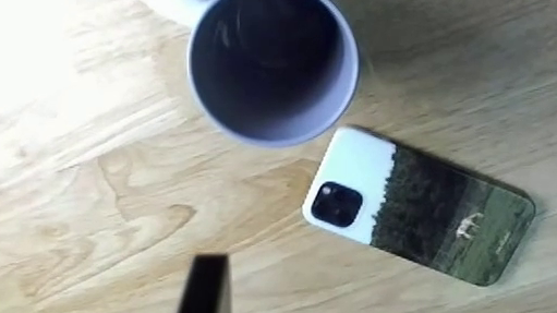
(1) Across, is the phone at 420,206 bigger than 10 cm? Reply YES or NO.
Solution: NO
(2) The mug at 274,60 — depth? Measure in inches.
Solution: 20.2 in
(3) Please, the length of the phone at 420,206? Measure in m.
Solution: 0.151 m
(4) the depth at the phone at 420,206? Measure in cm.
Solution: 54.6 cm
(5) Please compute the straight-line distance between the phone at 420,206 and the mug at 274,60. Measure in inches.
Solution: 5.5 in
